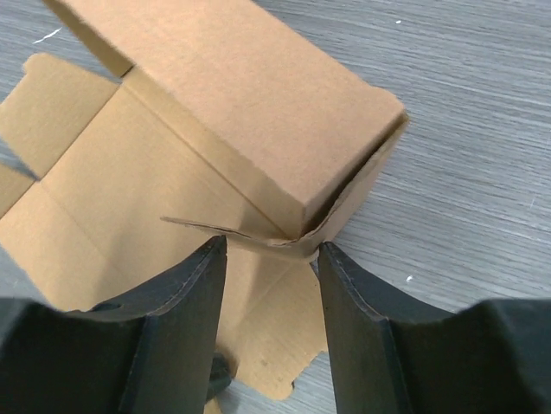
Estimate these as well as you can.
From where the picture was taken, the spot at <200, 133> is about 0.217 m away.
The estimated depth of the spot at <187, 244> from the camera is 0.210 m.
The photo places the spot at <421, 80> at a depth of 0.195 m.
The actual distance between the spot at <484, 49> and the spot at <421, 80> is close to 0.038 m.
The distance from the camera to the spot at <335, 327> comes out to 0.109 m.
